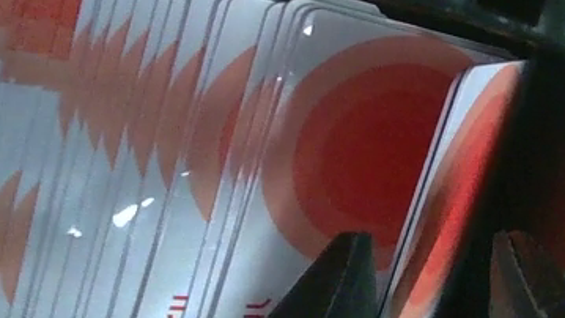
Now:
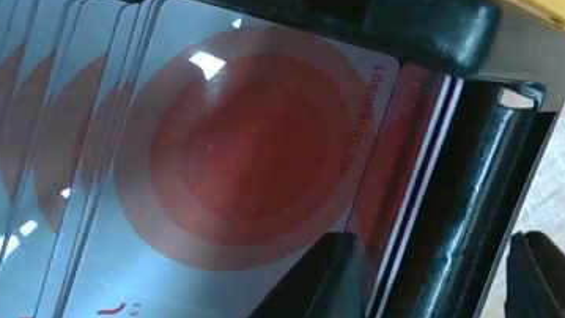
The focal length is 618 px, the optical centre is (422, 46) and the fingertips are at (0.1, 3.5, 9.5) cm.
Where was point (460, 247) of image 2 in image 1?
out of view
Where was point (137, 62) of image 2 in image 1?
[284, 62]
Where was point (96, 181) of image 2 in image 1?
[244, 176]
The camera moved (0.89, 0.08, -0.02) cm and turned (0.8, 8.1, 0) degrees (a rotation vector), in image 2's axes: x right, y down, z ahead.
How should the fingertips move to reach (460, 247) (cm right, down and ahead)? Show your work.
In image 1: out of view, so can't triangulate
Estimated depth ≈ 10.4 cm
Right of the camera = (x − centre x) × depth ÷ focal length = (460 − 422) × 10.4 ÷ 618 = 0.6 cm
Down from the camera = (y − centre y) × depth ÷ focal length = (247 − 46) × 10.4 ÷ 618 = 3.4 cm
From the fingertips = (right, down, depth) − fingertips = (0.6, 3.4, 10.4) − (0.1, 3.5, 9.5) = (0.5, -0.1, 0.9) cm
If I closed now, would that point be between the fingertips? maybe
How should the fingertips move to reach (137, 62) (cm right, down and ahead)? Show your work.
In image 1: (284, 62)
Lens distortion: small
Corrected for the turn = (284, 62) rotated by (-0.8, -8.1, 0) degrees = (189, 72)
Disparity in x = 189 − 137 = 52 px
Pixels from centre = 189 − 422 = -233 px
Depth = (focal length × move right − pixels from centre × move ahead) ÷ disparity = (618 × 0.89 − (-233) × (-0.02)) ÷ 52 = (550.02 − 4.66) ÷ 52 = 545.36 ÷ 52 = 10.5 cm
Right of the camera = (x − centre x) × depth ÷ focal length = (137 − 422) × 10.5 ÷ 618 = -4.8 cm
Down from the camera = (y − centre y) × depth ÷ focal length = (62 − 46) × 10.5 ÷ 618 = 0.3 cm
From the fingertips = (right, down, depth) − fingertips = (-4.8, 0.3, 10.5) − (0.1, 3.5, 9.5) = (-4.9, -3.2, 1.0) cm
If I closed now, would that point be between the fingertips? no
